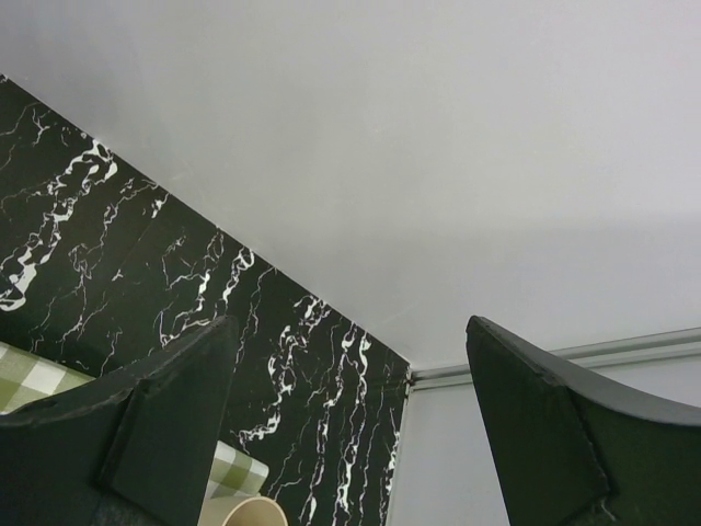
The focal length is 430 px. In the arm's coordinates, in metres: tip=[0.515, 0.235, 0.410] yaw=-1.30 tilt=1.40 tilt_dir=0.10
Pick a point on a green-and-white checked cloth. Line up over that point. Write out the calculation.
Green-and-white checked cloth: pixel (30, 378)
Where the gripper would land: (61, 421)
Offset right in the image ≈ -0.038 m
Offset up in the image ≈ 0.031 m
Image right, in the arm's axes = (cos(yaw), sin(yaw)) = (cos(-1.30), sin(-1.30)) = (0.267, -0.964)
Image up, in the arm's axes = (-sin(yaw), cos(yaw)) = (0.964, 0.267)
Move = offset right × image right + offset up × image up = -0.038 × (0.267, -0.964) + 0.031 × (0.964, 0.267) = (0.020, 0.045) m
New position = tip + move = (0.515, 0.235) + (0.020, 0.045) = (0.535, 0.280) m
Distance to move = √(0.020² + 0.045²) = 0.049 m
Lined up to begin with (within 0.02 m)? 0.049 ≥ 0.02, so no
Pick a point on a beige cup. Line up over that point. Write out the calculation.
Beige cup: pixel (222, 510)
Where the gripper would land: (61, 421)
Offset right in the image ≈ 0.137 m
Offset up in the image ≈ -0.076 m
Image right, in the arm's axes = (cos(yaw), sin(yaw)) = (cos(-1.30), sin(-1.30)) = (0.267, -0.964)
Image up, in the arm's axes = (-sin(yaw), cos(yaw)) = (0.964, 0.267)
Move = offset right × image right + offset up × image up = 0.137 × (0.267, -0.964) + (-0.076) × (0.964, 0.267) = (-0.037, -0.152) m
New position = tip + move = (0.515, 0.235) + (-0.037, -0.152) = (0.478, 0.083) m
Distance to move = √((-0.037)² + (-0.152)²) = 0.156 m
Lined up to begin with (within 0.02 m)? 0.156 ≥ 0.02, so no
